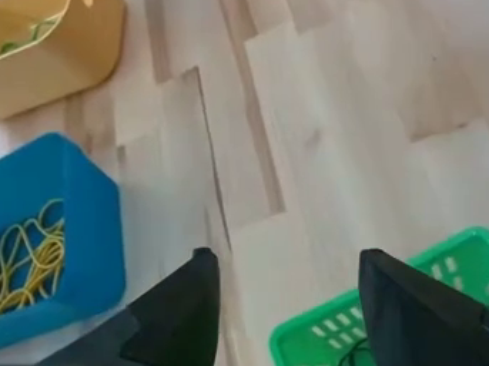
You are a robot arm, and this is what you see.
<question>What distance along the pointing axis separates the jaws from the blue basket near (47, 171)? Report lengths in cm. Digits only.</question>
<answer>25.2</answer>
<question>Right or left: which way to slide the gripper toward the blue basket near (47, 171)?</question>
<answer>left</answer>
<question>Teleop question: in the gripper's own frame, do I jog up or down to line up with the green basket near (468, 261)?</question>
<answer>down</answer>
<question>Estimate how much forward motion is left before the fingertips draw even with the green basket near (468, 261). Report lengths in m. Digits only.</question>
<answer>0.090</answer>
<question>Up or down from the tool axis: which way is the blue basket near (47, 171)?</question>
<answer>down</answer>
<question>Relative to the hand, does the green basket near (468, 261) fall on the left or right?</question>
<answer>right</answer>
